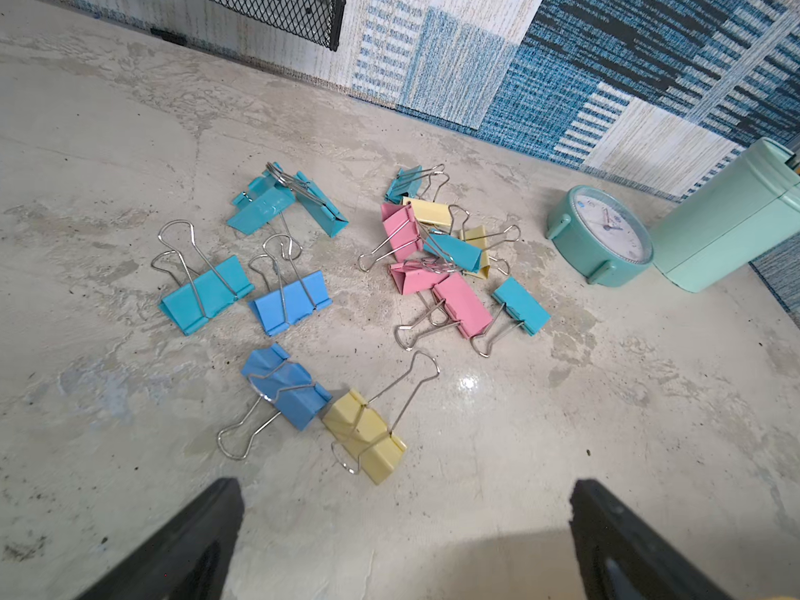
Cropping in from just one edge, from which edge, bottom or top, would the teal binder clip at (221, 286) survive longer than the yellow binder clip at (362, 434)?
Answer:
bottom
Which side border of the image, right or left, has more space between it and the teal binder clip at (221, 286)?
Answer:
right
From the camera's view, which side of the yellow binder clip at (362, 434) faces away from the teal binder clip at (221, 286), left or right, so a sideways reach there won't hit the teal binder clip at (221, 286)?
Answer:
right
